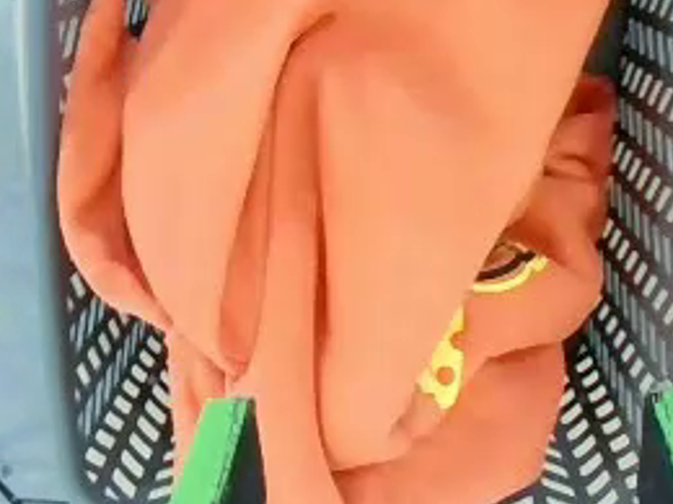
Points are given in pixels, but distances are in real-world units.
The direct distance between pixel (141, 21) and pixel (446, 412) works out to one hundred eighty-eight millimetres.
The direct distance between pixel (640, 324) and pixel (135, 267) works out to one hundred eighty-six millimetres.
The direct distance between pixel (24, 78) and pixel (53, 40) works out to fifteen millimetres.
In this photo, of pixel (53, 40) and pixel (141, 21), the more distant one is pixel (141, 21).
